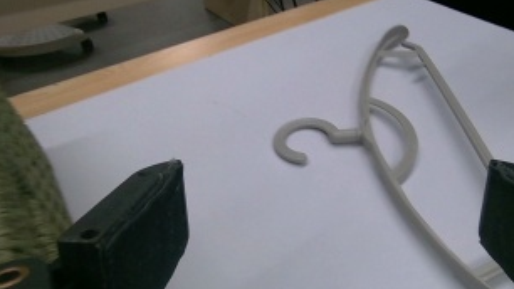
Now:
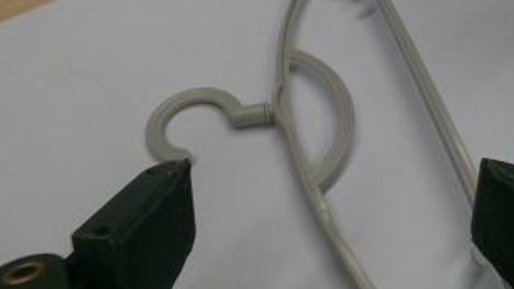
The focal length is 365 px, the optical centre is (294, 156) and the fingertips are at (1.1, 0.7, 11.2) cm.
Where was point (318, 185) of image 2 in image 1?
[396, 179]
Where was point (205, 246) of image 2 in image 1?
[314, 220]
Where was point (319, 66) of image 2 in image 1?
[390, 108]
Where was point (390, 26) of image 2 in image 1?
[439, 86]
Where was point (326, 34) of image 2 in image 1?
[391, 91]
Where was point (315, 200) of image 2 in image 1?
[395, 188]
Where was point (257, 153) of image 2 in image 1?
[351, 161]
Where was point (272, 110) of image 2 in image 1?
[361, 132]
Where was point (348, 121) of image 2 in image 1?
[414, 144]
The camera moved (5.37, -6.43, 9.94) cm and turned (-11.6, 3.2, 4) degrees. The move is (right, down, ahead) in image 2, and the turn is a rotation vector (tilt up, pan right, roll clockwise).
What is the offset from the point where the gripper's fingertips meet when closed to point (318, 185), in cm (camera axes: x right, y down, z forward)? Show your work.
Match in image 1: (396, 179)
Lens distortion: small
With the camera's turn undone = (396, 179) rotated by (11.6, -3.2, -4) degrees = (374, 98)
Parallax in y = 98 - 185 = -87 px
Pixels from centre = 98 - 156 = -58 px
Depth = (focal length · move down - pixels from centre · move ahead) / parallax = (365 · (-6.43) - (-58) · 9.94) / (-87) = (-2346.95 - (-576.52)) / (-87) = -1770.43 / (-87) = 20.3 cm
Right of the camera = (x - centre x) · depth / focal length = (318 - 294) · 20.3 / 365 = 1.3 cm
Down from the camera = (y - centre y) · depth / focal length = (185 - 156) · 20.3 / 365 = 1.6 cm
Offset = (right, down, depth) - fingertips = (1.3, 1.6, 20.3) - (1.1, 0.7, 11.2) = (0.2, 0.9, 9.1) cm
Between the fingers? no
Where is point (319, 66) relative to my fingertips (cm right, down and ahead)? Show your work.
Match in image 1: (390, 108)
Lens distortion: small
With the camera's turn undone = (390, 108) rotated by (11.6, -3.2, -4) degrees = (366, 25)
Parallax in x = 366 - 319 = 47 px
Pixels from centre = 366 - 294 = 72 px
Depth = (focal length · move right - pixels from centre · move ahead) / parallax = (365 · 5.37 - 72 · 9.94) / 47 = (1960.05 - 715.68) / 47 = 1244.37 / 47 = 26.5 cm
Right of the camera = (x - centre x) · depth / focal length = (319 - 294) · 26.5 / 365 = 1.8 cm
Down from the camera = (y - centre y) · depth / focal length = (66 - 156) · 26.5 / 365 = -6.5 cm
Offset = (right, down, depth) - fingertips = (1.8, -6.5, 26.5) - (1.1, 0.7, 11.2) = (0.7, -7.2, 15.3) cm
Between the fingers? no
